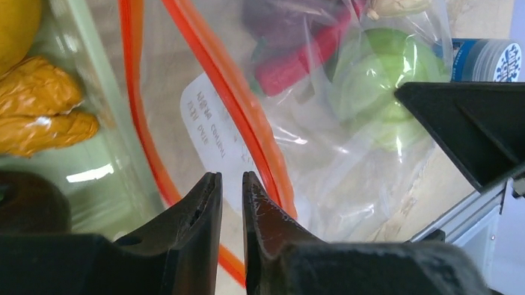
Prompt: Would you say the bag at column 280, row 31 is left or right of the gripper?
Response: right

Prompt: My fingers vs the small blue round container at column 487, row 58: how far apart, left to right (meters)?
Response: 0.242 to the right

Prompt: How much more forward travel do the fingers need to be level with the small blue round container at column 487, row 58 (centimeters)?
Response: 17.6

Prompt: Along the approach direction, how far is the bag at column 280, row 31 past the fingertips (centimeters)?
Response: 12.7

